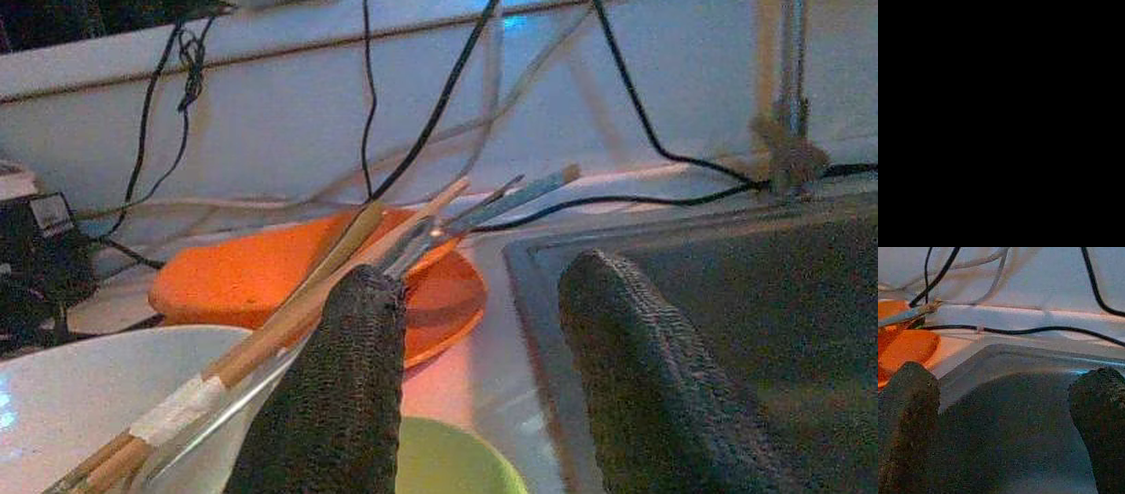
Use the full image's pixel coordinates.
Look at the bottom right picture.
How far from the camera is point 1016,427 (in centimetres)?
38.9

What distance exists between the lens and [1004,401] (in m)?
0.378

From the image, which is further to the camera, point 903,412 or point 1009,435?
point 1009,435

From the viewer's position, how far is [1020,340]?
1.549 ft

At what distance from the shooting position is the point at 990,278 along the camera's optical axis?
486 millimetres

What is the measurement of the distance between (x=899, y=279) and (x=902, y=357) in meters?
0.205

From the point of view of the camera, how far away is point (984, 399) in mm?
360

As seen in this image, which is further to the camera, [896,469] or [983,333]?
[983,333]

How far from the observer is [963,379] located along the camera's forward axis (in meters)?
0.362

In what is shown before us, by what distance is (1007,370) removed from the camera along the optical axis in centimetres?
39.0

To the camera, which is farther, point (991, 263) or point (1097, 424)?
point (991, 263)

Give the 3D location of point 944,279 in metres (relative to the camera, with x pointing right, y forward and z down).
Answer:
(-0.083, 0.509, -0.130)

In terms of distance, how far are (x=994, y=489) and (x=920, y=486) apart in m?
0.328

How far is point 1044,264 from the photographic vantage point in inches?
17.78

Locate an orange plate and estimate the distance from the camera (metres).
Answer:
[904,351], 0.396 metres

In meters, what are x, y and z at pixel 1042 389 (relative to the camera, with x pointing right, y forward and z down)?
(0.043, 0.392, 0.020)

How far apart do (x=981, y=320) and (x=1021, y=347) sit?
97mm

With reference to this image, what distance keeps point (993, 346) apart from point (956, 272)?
0.131m
